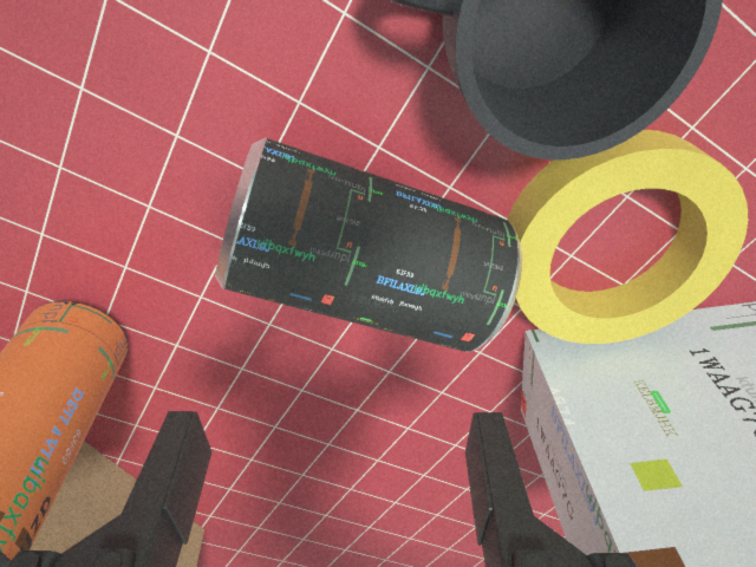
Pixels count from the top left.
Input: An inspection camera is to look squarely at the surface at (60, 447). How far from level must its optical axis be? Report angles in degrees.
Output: 0 deg
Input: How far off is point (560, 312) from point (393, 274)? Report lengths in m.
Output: 0.115 meters
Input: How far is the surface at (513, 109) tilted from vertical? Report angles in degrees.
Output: 5 deg
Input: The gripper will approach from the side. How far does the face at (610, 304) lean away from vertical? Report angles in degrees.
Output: 0 deg
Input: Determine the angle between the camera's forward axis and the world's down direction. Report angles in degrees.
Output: 36 deg
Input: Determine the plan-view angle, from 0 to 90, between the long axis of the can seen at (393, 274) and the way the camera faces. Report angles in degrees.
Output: 65 deg
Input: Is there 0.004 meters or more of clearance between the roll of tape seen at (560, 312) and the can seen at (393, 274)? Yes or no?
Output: Yes
